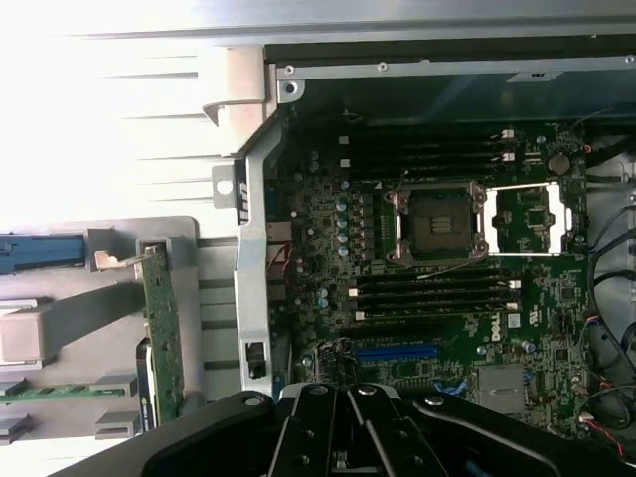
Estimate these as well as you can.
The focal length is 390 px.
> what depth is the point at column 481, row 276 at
36.2 cm
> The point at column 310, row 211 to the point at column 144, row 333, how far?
19.6 cm
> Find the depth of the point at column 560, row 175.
36.1 cm
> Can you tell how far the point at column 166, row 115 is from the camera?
36.8 cm
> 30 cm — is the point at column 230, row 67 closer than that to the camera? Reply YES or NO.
YES
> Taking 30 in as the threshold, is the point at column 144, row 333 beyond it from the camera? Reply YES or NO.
NO
